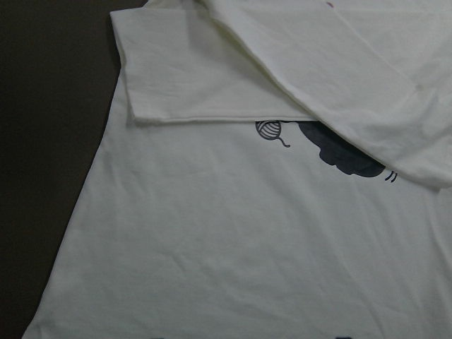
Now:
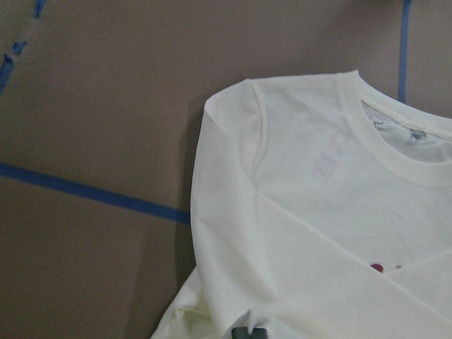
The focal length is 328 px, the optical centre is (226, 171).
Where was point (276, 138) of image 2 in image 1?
out of view
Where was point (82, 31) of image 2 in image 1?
out of view
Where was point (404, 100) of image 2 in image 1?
out of view
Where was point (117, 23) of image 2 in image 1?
out of view
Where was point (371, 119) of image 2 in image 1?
out of view
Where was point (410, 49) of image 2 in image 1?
out of view
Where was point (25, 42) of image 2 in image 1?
out of view
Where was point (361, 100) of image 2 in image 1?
out of view
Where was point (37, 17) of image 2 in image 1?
out of view
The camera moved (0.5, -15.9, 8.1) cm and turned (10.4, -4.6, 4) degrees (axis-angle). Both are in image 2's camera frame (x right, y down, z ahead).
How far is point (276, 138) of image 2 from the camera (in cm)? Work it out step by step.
In image 1: out of view, so can't triangulate
Depth by eye ≈ 33.0 cm
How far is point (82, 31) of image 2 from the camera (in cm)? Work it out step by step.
In image 1: out of view, so can't triangulate
Depth by eye ≈ 31.7 cm
